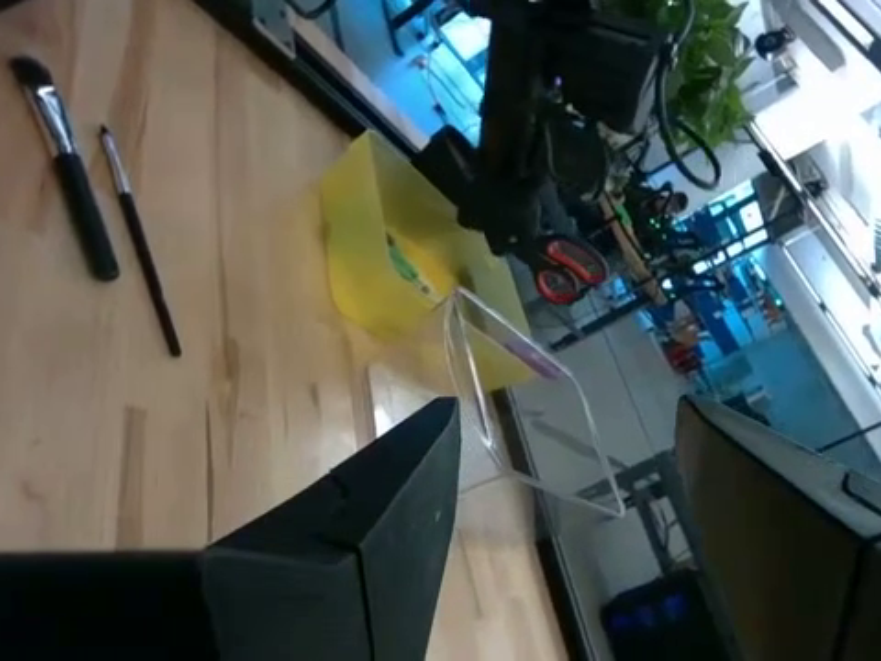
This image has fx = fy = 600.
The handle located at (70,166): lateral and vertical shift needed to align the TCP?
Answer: Move the gripper 253 mm to the left and 25 mm up.
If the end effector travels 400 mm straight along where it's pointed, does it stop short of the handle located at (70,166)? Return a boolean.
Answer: false
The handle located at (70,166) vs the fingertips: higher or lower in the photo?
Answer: The handle located at (70,166) is higher in the photo.
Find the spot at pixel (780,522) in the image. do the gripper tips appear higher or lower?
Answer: The gripper tips are higher in the image.
